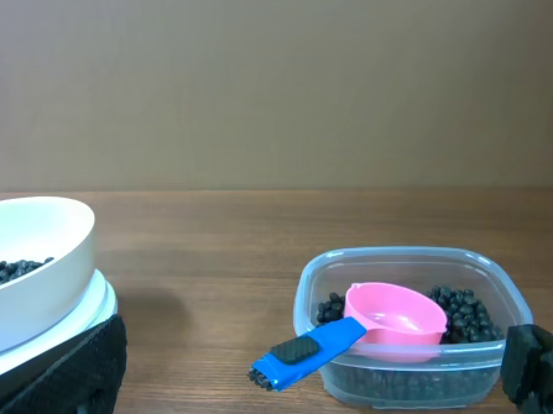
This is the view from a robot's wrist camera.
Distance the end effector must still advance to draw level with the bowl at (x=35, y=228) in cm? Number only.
26.9
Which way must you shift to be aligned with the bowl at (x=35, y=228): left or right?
left
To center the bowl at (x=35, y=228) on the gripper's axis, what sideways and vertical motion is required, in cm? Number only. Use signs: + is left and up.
[28.4, -12.0]
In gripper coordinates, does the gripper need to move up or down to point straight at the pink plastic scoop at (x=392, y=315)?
down
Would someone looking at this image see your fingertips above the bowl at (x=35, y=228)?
no
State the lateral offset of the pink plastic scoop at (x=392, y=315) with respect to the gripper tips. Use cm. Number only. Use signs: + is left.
-5.6
